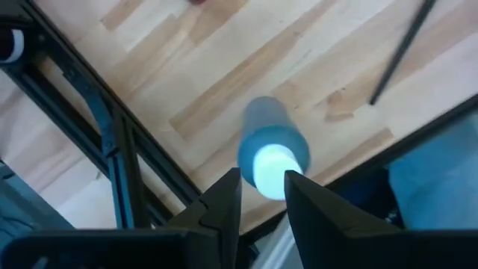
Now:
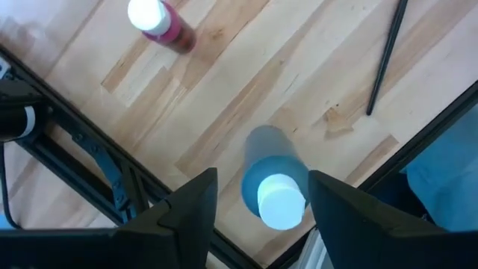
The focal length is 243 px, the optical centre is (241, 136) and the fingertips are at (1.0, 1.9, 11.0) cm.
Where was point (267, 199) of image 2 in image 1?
[264, 168]
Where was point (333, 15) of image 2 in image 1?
out of view
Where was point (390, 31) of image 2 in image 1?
[414, 21]
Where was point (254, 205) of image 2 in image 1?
[248, 172]
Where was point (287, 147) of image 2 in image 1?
[287, 121]
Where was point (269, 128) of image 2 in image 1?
[271, 100]
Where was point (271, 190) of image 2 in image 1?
[268, 159]
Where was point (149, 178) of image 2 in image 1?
[141, 130]
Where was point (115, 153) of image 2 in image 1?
[108, 98]
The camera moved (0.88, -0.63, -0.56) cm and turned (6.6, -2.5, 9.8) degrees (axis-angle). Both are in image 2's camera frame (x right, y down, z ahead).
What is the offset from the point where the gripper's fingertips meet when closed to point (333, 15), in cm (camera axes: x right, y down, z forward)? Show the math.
In image 1: out of view, so can't triangulate
Depth: about 26.4 cm
Right of the camera: about 10.2 cm
Down from the camera: about -13.4 cm
Offset = (right, down, depth) - fingertips = (10.2, -13.4, 26.4) - (1.0, 1.9, 11.0) = (9.2, -15.3, 15.4) cm
Is that point where the fingertips would close? no
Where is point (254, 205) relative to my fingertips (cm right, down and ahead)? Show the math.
In image 1: (248, 172)
Lens distortion: small
With the camera's turn undone = (248, 172) rotated by (-6.6, 2.5, -9.8) degrees = (268, 199)
Shift in x = 268 - 254 = 14 px
Pixels from centre = 268 - 241 = 27 px
Depth = (focal length * move right - pixels from centre * move ahead) / shift = (243 * 0.88 - 27 * (-0.56)) / 14 = (213.84 - (-15.12)) / 14 = 228.96 / 14 = 16.4 cm
Right of the camera = (x - centre x) * depth / focal length = (254 - 241) * 16.4 / 243 = 0.9 cm
Down from the camera = (y - centre y) * depth / focal length = (205 - 136) * 16.4 / 243 = 4.7 cm
Offset = (right, down, depth) - fingertips = (0.9, 4.7, 16.4) - (1.0, 1.9, 11.0) = (-0.1, 2.8, 5.4) cm
Is that point where the fingertips would close? no
